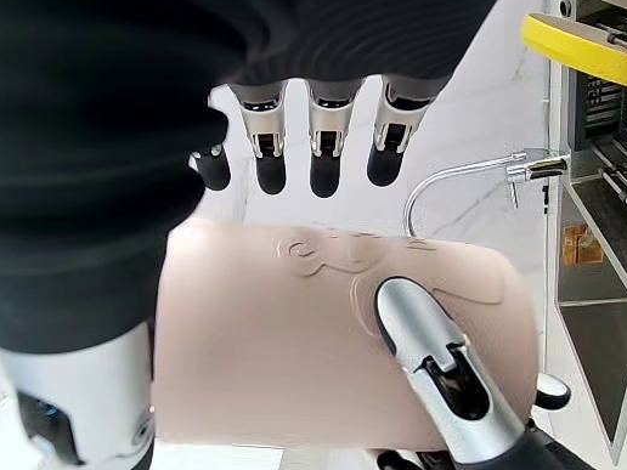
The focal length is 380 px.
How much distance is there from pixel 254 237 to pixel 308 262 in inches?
0.92

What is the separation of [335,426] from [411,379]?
3.9cm

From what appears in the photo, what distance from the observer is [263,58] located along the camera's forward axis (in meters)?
0.076

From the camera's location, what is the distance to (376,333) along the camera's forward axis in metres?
0.138

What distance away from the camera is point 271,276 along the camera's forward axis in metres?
0.140

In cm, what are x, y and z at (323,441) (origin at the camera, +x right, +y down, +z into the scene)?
(0.4, 7.9, 14.6)

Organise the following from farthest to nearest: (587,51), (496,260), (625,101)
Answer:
(625,101) > (587,51) > (496,260)

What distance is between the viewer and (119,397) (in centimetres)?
7.5

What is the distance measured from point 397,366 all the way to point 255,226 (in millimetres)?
75

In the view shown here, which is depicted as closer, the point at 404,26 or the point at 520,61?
the point at 404,26

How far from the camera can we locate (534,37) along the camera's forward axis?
51.6 centimetres

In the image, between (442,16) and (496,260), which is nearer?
(442,16)

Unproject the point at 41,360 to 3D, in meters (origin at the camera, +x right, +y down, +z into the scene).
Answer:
(-0.045, 0.021, 0.061)

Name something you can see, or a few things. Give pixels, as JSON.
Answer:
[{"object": "yellow dish", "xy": [596, 52]}]

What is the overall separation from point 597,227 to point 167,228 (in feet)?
2.610

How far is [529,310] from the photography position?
0.150m

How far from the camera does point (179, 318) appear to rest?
0.132 meters

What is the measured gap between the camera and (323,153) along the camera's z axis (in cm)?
17.1
